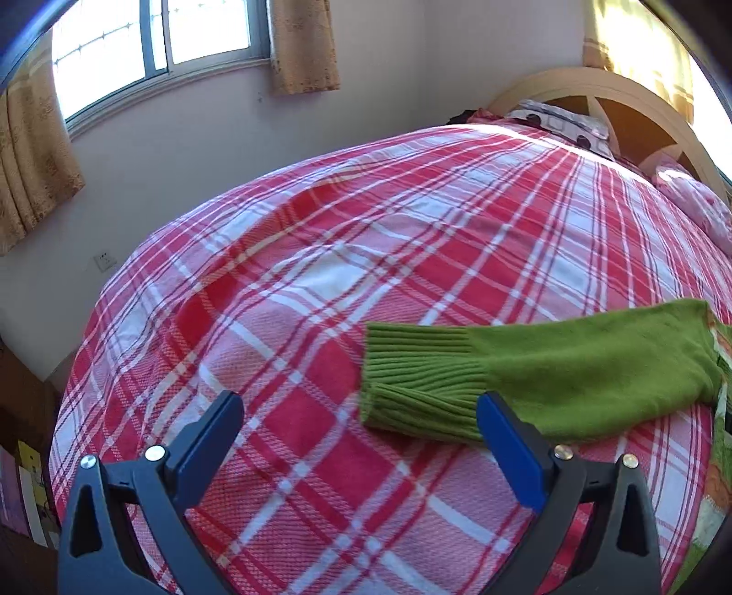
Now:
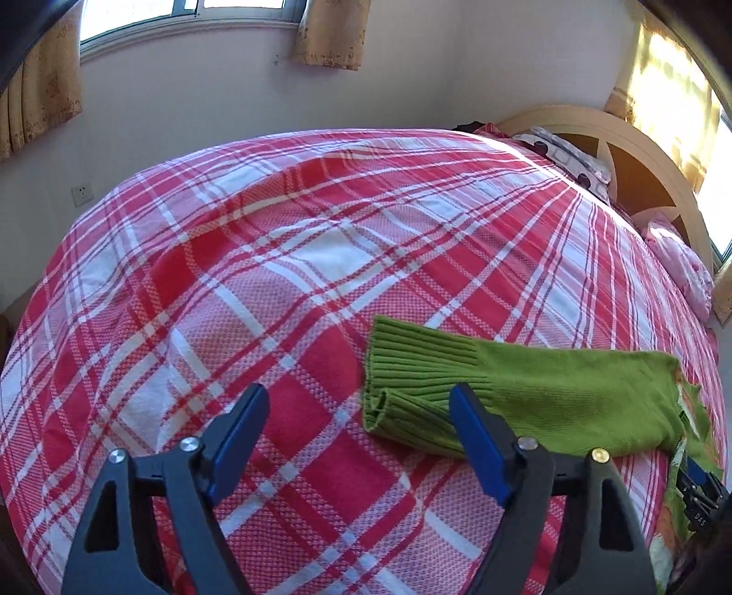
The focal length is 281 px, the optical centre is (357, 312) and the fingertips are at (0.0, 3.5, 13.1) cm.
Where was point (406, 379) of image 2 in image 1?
[398, 376]
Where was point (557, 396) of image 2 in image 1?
[564, 368]
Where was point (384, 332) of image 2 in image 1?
[375, 337]
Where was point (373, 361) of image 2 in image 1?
[367, 364]
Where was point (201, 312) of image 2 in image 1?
[220, 347]
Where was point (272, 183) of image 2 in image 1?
[268, 223]
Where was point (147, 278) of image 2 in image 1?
[173, 326]
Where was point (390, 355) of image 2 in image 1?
[381, 356]
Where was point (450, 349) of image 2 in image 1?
[442, 341]
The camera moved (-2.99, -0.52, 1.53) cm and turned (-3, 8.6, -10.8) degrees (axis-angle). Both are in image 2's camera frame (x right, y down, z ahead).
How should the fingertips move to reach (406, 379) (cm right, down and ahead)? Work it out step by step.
In image 1: (398, 376)
Lens distortion: small
Corrected for the turn = (398, 376) rotated by (3, -8.6, 10.8) degrees = (344, 363)
Shift in x = 344 - 406 = -62 px
Pixels from centre = 344 - 357 = -13 px
Depth = (focal length * move right - pixels from centre * move ahead) / shift = (281 * (-2.99) - (-13) * 1.53) / (-62) = (-840.19 - (-19.89)) / (-62) = -820.3 / (-62) = 13.2 cm
Right of the camera ≈ 2.3 cm
Down from the camera ≈ 3.3 cm
Offset = (right, down, depth) - fingertips = (2.3, 3.3, 13.2) - (0.0, 3.5, 13.1) = (2.3, -0.2, 0.1) cm
Would the fingertips close on that exact spot? maybe
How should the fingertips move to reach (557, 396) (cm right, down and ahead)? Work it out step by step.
In image 1: (564, 368)
Lens distortion: too large to triangulate
Estimated depth ≈ 13.8 cm
Right of the camera ≈ 12.6 cm
Down from the camera ≈ 5.3 cm
Offset = (right, down, depth) - fingertips = (12.6, 5.3, 13.8) - (0.0, 3.5, 13.1) = (12.6, 1.8, 0.7) cm
Would the fingertips close on that exact spot? no
